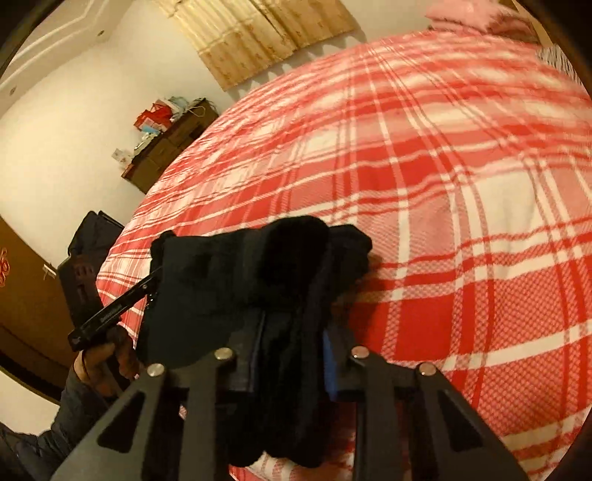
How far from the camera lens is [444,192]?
0.123 m

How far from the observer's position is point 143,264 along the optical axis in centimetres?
39.0

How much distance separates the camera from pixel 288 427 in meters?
0.086

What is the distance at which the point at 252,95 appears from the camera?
3.439ft

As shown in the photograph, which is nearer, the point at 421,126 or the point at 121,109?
the point at 421,126

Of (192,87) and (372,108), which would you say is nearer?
(372,108)

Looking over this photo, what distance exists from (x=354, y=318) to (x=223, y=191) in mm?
301

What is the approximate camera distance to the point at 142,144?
1.732 m

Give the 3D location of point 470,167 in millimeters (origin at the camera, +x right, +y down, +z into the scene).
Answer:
(132, -62, 117)

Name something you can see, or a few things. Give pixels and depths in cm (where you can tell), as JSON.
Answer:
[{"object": "dark bag", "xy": [85, 255]}, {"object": "pants", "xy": [241, 266]}, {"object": "dark wooden cabinet", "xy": [166, 144], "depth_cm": 178.4}]

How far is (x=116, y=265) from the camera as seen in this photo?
1.581 feet

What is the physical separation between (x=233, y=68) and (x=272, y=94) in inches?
68.72

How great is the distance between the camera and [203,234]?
0.962 ft

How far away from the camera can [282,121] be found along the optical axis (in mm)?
414

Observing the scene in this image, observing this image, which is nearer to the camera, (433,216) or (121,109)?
(433,216)

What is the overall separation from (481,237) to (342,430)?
0.407 ft

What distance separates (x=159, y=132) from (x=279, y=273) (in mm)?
2581

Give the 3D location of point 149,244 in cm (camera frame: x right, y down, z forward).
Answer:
(-30.4, -1.8, 42.9)
